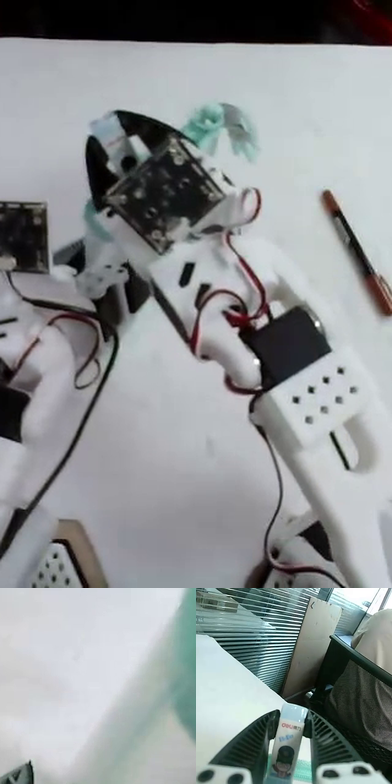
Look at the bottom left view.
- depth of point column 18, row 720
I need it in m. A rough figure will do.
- about 0.27 m
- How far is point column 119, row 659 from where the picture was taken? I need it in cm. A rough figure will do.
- about 33 cm
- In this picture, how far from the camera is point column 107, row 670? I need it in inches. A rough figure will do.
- about 13 in
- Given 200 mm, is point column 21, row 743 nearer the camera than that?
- no
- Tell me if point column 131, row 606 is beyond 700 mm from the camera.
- no
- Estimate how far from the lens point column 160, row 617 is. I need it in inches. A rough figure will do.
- about 15 in
